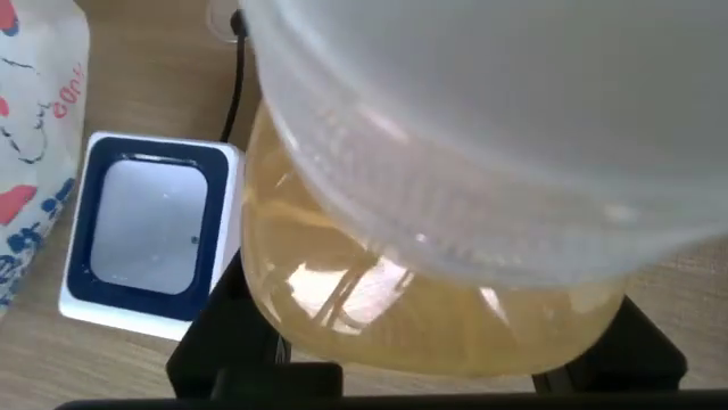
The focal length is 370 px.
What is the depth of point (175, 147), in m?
0.191
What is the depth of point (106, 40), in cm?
30.8
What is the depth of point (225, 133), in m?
0.262
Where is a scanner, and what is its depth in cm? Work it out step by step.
Pixel: (148, 239)
Edge pixels: (138, 331), (173, 140)
Size in the image = sqrt((173 - 138)^2 + (331 - 140)^2) = 194 px
True size ≈ 9.8 cm
Depth = focal length * true size / size in the image = 370 * 9.8 / 194 = 18.7 cm
